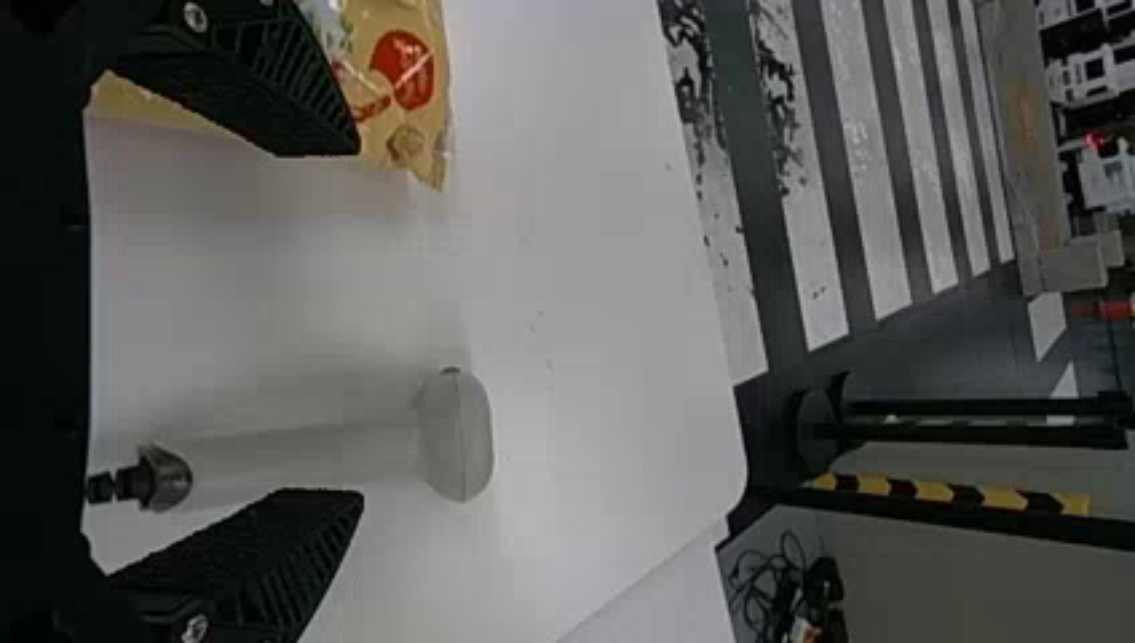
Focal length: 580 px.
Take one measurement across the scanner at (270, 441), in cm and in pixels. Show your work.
True size ≈ 14.8 cm
Edge pixels: (141, 446), (491, 434)
Size in pixels = √((491 − 141)² + (446 − 434)²) = 350 px
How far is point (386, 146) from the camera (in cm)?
29.3
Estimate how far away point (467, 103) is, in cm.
38.5
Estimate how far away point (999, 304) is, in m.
4.529
